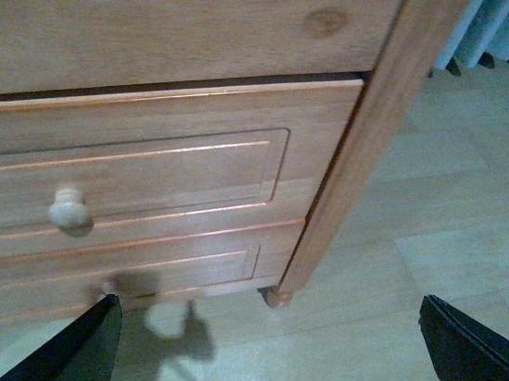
left/right + up/down from the tool axis to the drawer at pixel (25,45)
Report lengths in inches. Roughly is fine. -> left by 4 inches; up by 2 inches
Robot self-check: advance 6.7 inches in gripper direction; still short of the drawer at pixel (25,45)? -> no
